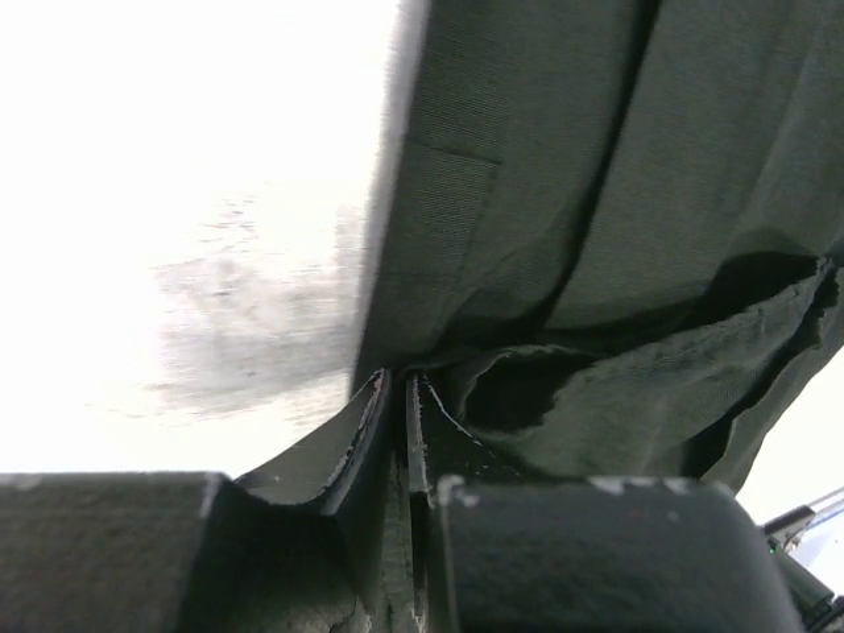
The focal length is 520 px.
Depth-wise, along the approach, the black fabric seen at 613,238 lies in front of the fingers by 3 centimetres.
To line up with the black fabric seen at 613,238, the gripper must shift right.
